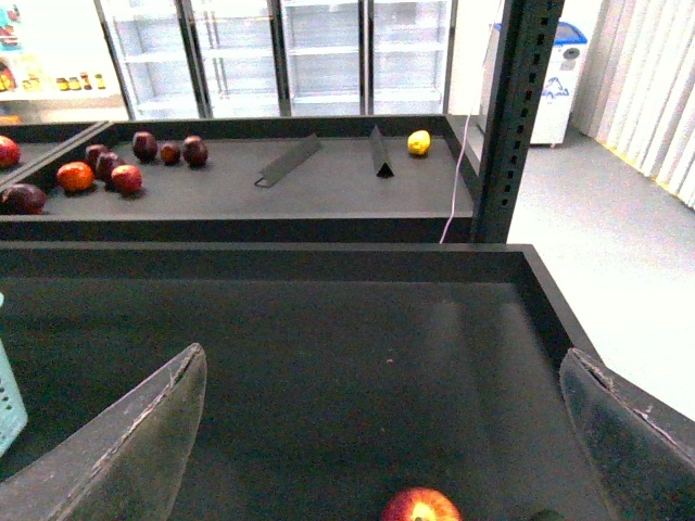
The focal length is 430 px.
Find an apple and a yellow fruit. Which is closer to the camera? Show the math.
Apple: at (414, 504), depth ≈ 40.6 cm
Yellow fruit: at (418, 141), depth ≈ 132.3 cm
Depths: 40.6 < 132.3
Closer: apple
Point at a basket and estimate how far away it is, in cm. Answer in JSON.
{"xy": [13, 413], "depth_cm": 50.2}
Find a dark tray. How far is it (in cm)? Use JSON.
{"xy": [375, 371], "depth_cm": 63.0}
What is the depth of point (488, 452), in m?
0.519
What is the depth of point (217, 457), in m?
0.520
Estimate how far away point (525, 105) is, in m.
0.649
